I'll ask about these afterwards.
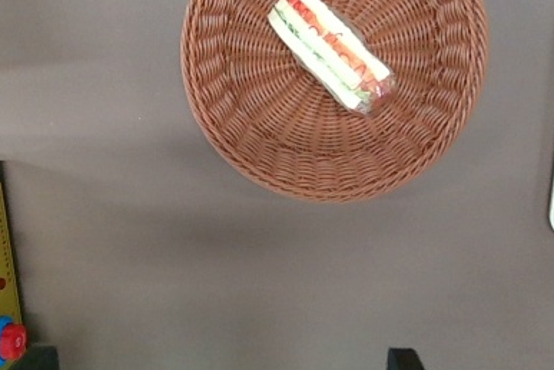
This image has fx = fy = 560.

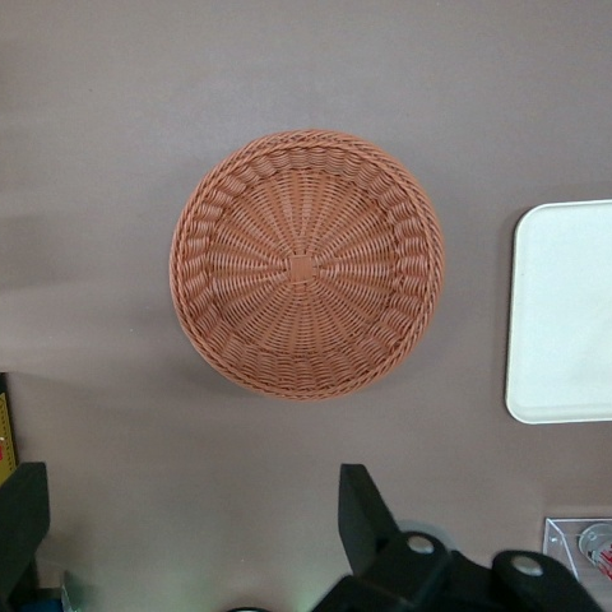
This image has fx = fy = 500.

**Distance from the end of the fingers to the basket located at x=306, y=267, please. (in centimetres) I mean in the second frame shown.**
43.9

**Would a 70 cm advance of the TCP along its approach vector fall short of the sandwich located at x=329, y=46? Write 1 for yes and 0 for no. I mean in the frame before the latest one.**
0

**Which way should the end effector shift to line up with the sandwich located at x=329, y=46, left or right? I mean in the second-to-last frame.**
right

